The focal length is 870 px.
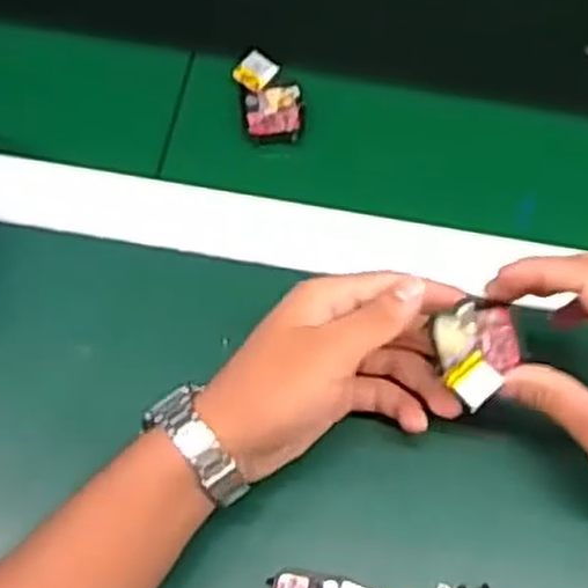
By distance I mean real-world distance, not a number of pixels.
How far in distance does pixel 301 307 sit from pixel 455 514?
5.23 inches

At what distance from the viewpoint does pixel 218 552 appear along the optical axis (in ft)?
1.387

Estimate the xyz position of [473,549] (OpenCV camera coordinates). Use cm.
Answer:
(9.0, 12.8, 42.2)

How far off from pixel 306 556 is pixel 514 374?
13.7 cm

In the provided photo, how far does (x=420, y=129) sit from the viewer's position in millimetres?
530

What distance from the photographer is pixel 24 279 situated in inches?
19.77

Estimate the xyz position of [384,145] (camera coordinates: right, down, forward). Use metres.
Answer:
(0.056, -0.089, 0.533)

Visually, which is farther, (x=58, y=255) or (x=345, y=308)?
(x=58, y=255)

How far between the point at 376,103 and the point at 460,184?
0.227ft

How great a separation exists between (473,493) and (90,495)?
183 millimetres

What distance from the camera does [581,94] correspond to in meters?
1.084

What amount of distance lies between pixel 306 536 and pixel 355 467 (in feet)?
0.139

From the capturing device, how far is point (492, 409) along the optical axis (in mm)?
439

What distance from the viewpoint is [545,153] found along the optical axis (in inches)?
20.12

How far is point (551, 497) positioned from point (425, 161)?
0.714 ft

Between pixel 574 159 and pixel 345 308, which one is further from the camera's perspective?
pixel 574 159

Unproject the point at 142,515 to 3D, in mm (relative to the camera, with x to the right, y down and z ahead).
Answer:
(-64, 96, 383)

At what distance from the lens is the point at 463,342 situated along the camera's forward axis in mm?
407

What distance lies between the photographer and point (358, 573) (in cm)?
42.2

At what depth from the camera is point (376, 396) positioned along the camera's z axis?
1.442 feet
